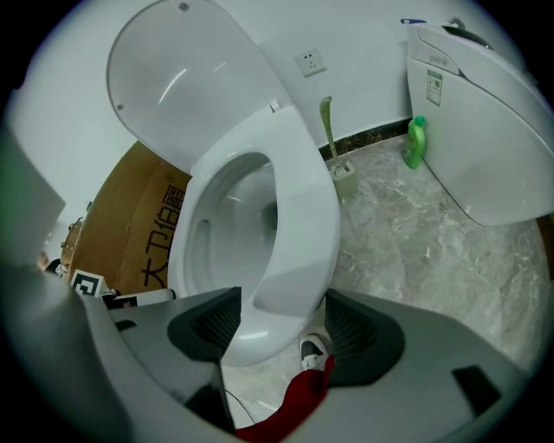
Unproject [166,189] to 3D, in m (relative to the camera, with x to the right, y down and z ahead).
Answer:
(-0.386, -0.120, 0.361)

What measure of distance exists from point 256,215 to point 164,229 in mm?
299

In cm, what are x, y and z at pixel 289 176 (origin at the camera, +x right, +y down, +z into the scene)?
(1.3, -5.6, 14.8)

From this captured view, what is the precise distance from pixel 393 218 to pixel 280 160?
0.472 metres

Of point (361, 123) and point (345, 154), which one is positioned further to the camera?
point (345, 154)

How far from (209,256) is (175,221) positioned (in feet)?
0.669

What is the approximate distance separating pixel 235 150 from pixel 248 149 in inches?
1.63

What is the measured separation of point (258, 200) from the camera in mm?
398

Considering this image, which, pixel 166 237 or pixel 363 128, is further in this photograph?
pixel 363 128

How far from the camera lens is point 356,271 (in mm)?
400

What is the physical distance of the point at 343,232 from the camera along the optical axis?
1.549ft

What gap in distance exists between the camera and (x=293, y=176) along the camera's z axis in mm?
146

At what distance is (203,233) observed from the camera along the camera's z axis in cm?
31.4

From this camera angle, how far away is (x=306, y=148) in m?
0.150

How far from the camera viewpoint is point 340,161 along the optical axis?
592 millimetres

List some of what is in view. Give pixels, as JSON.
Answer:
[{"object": "shoe", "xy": [312, 351]}]

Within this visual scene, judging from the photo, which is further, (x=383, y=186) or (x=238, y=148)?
(x=383, y=186)

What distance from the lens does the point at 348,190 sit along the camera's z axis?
47.8 cm
